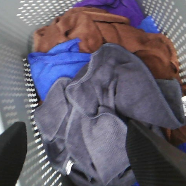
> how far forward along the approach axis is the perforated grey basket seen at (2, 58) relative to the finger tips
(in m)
Approximately 0.203 m.
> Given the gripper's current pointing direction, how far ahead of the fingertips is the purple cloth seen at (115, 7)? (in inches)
Approximately 11.4 in.
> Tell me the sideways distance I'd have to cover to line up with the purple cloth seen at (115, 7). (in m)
Right: 0.079 m.
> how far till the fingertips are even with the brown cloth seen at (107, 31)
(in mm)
Approximately 234 mm.
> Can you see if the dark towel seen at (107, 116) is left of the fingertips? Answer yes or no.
No.
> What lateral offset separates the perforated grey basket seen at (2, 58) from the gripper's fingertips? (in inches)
Left: 4.5 in.
